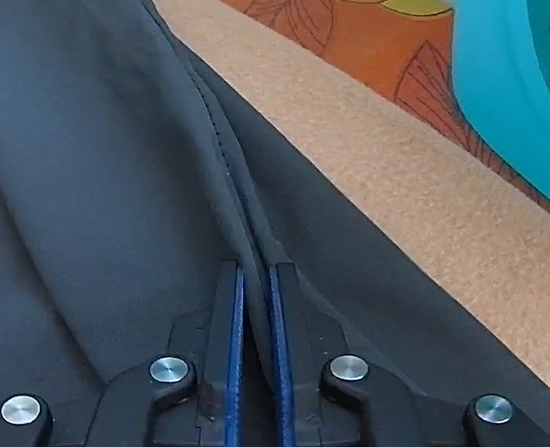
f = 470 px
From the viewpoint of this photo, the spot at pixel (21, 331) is 4.6in away.
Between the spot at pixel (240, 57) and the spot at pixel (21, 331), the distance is 4.9in.
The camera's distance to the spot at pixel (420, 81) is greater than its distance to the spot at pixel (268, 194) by 1.5in.
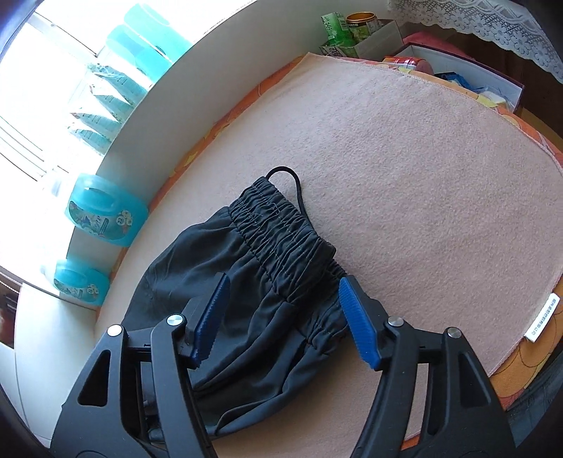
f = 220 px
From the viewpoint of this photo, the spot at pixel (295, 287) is 5.4in away.
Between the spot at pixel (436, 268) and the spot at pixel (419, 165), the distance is 3.7in.
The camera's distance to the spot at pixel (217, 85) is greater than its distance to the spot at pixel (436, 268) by 10.8in.
